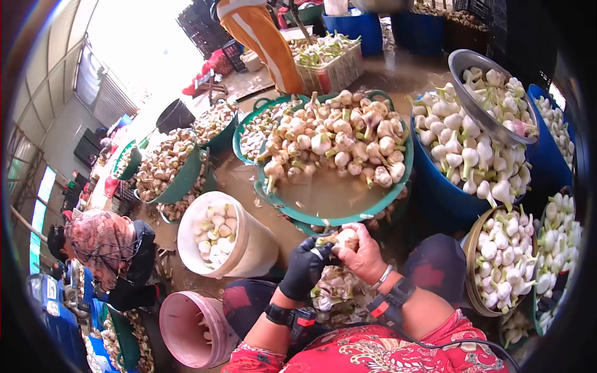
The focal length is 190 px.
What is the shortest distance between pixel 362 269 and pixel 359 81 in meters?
1.374

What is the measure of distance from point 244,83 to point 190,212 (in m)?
1.663

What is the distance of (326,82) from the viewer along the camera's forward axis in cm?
118.2

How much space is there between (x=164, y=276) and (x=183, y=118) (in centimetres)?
124.8

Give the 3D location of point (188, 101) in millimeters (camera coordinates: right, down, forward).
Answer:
(-1973, -1429, 2855)

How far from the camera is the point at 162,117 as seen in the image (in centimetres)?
135.4

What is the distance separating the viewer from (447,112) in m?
0.448

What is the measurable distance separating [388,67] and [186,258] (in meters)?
1.897

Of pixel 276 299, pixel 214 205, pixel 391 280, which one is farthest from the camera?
pixel 214 205

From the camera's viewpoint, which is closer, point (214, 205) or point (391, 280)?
point (391, 280)

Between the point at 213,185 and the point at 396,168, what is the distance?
103.6 centimetres

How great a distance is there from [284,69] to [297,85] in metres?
0.177

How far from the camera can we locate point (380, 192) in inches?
19.65

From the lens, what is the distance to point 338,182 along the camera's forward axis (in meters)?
0.567

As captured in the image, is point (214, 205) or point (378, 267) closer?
point (378, 267)

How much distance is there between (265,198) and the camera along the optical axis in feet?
1.854

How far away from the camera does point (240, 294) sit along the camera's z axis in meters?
0.372

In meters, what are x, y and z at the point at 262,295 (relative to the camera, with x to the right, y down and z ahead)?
(-0.085, 0.283, 0.399)

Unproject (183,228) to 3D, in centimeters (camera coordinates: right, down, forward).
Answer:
(-45.7, 19.5, 65.4)

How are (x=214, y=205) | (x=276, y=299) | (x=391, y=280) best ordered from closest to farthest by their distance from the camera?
(x=391, y=280)
(x=276, y=299)
(x=214, y=205)

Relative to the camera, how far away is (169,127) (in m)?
1.360

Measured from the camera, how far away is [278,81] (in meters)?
1.061
